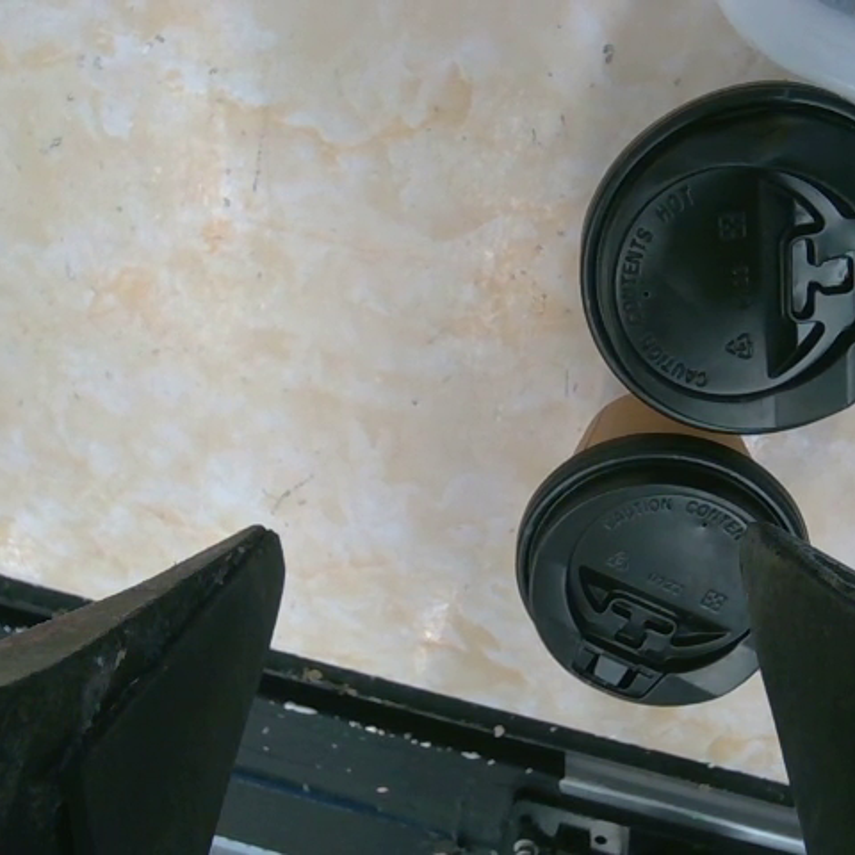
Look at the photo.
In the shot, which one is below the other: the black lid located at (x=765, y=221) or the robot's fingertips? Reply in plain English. The robot's fingertips appear below the black lid located at (x=765, y=221) in the shot.
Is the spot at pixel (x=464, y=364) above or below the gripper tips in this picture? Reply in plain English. The spot at pixel (x=464, y=364) appears above the gripper tips in the picture.
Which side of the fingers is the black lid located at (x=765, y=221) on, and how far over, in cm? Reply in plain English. Lining my fingers up with the black lid located at (x=765, y=221) takes a sideways move of 6.0 centimetres to the right.
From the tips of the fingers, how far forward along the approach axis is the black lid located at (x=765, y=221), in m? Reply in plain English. To be level with the black lid located at (x=765, y=221), the gripper must still advance 0.076 metres.
